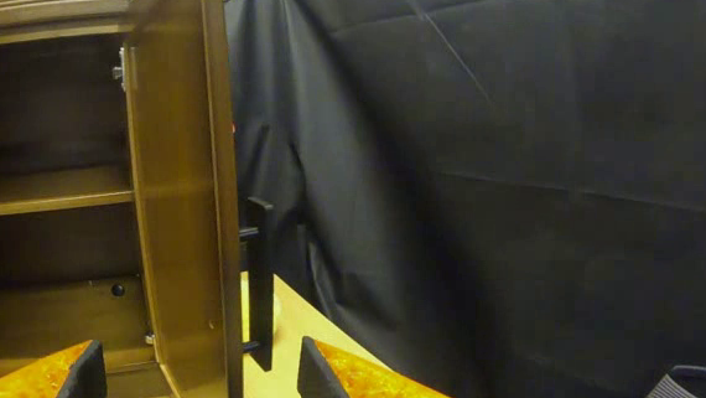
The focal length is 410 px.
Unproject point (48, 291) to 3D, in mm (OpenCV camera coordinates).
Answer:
(-607, 238, 626)

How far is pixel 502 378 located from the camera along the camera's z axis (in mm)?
804

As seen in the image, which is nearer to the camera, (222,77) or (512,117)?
(222,77)

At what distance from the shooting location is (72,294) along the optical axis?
2.106ft

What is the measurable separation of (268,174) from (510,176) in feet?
2.608

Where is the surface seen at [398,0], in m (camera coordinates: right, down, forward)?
(0.146, -0.508, 0.833)

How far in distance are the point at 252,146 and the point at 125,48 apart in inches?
36.15

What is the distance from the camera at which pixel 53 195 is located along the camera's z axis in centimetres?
35.8

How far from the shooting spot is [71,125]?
61.2cm

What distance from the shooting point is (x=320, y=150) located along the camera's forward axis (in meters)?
1.134

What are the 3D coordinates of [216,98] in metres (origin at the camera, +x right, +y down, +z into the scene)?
(-0.059, -0.051, 0.165)

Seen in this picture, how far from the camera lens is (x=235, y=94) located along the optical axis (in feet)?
3.870

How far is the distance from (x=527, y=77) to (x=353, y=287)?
2.537 ft

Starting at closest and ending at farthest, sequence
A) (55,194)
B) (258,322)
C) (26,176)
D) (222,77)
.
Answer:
(222,77), (258,322), (55,194), (26,176)

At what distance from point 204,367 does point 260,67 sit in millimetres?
1190

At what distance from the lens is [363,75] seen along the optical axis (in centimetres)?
96.6

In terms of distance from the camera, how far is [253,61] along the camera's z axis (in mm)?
1220

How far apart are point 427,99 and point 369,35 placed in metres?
0.253

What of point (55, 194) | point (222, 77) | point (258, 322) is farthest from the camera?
point (55, 194)

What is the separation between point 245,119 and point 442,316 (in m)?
0.884

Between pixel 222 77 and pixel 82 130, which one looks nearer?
pixel 222 77

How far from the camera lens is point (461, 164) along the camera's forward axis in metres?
0.821

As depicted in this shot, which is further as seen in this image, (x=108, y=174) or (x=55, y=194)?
(x=108, y=174)
